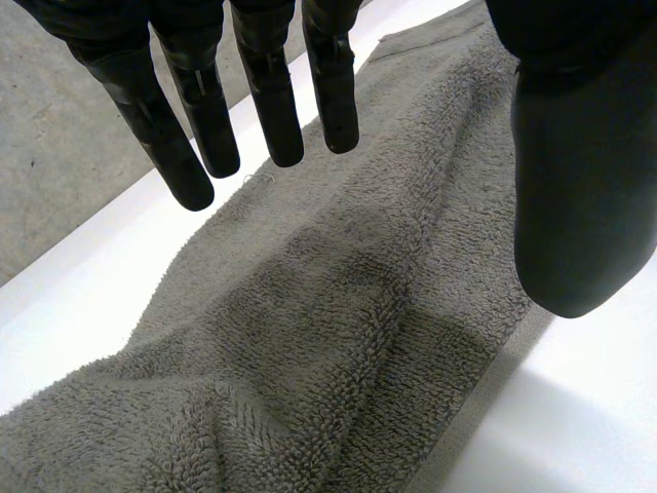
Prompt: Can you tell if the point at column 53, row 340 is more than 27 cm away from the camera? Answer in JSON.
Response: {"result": true}

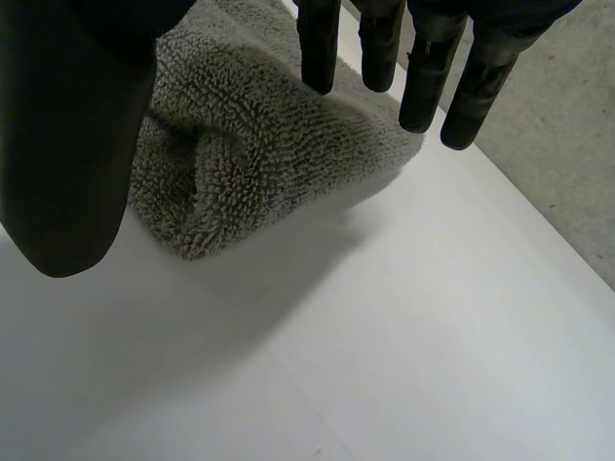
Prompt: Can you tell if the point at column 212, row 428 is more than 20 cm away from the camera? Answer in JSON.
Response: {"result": false}

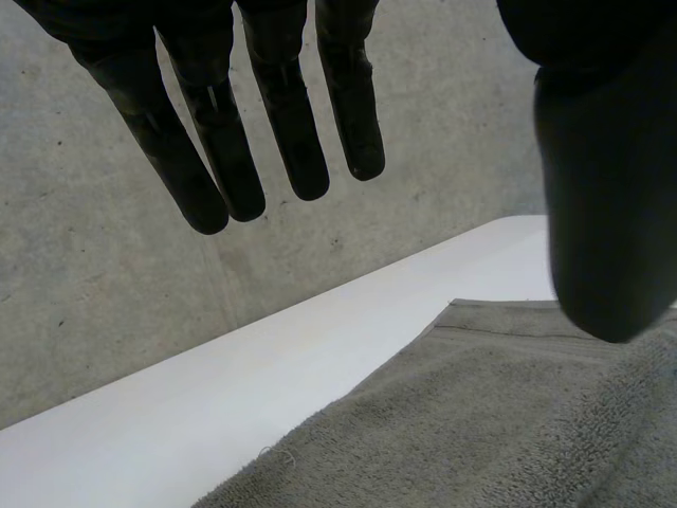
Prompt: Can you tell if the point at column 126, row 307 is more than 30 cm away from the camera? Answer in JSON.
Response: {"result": true}

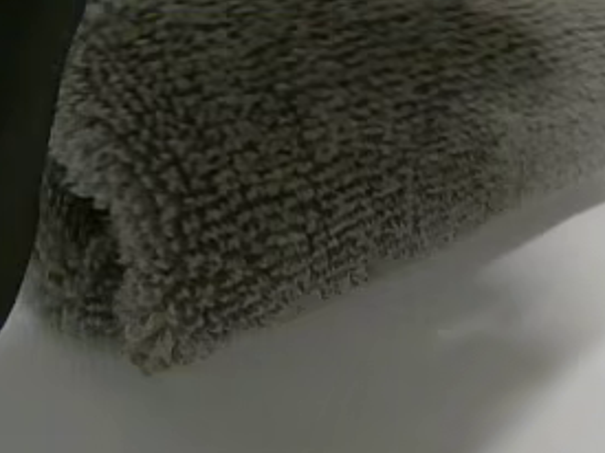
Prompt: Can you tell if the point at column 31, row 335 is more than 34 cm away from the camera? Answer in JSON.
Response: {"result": false}

